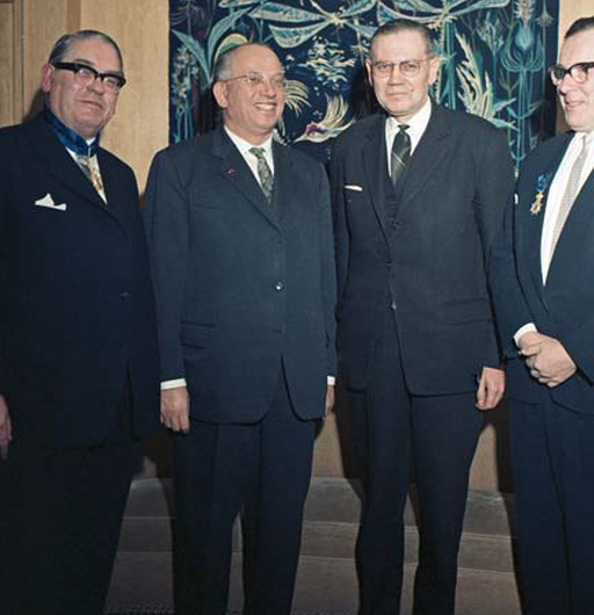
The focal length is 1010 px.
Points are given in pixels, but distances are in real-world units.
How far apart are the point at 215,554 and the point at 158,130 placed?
1.97 meters

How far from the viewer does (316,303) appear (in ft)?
9.85

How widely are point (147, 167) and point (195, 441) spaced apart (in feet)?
5.45

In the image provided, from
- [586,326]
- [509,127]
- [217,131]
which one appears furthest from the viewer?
[509,127]

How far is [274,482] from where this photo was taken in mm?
2988

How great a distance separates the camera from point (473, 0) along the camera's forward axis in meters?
3.99

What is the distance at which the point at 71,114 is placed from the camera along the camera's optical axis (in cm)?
268

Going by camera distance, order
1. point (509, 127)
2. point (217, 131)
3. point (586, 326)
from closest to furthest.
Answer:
point (586, 326), point (217, 131), point (509, 127)

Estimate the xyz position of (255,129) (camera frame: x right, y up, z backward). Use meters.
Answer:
(-0.12, 0.52, -2.95)

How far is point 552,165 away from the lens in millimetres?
2767

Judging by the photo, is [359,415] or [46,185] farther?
[359,415]

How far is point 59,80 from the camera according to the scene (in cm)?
268

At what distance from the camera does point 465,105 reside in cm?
403

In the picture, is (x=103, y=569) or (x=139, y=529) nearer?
(x=103, y=569)

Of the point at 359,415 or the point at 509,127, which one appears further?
the point at 509,127

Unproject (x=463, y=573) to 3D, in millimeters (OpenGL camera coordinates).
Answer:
(553, -884, -3354)

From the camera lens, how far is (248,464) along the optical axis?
2985mm

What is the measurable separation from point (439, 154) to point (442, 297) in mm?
422

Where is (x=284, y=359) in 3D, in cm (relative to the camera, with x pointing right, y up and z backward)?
(-4, -15, -293)

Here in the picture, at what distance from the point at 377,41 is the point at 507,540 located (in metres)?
1.66

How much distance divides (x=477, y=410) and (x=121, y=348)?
3.53 feet

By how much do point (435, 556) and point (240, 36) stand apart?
2.27 meters

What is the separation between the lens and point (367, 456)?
3.05 m
